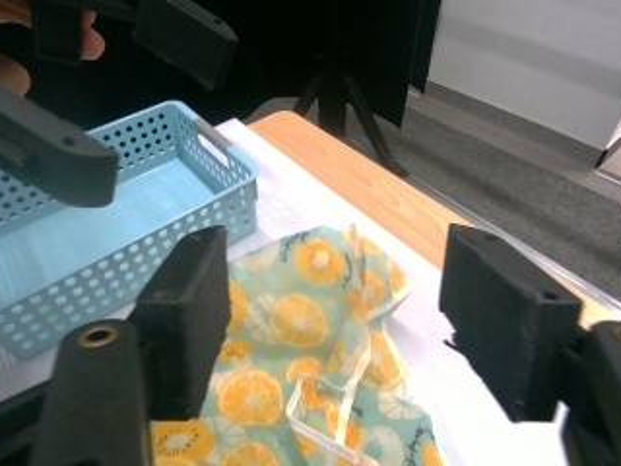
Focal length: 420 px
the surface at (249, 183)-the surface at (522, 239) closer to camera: The surface at (249, 183)
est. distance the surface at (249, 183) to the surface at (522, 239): 1120 mm
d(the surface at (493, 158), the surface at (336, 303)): 1427 mm
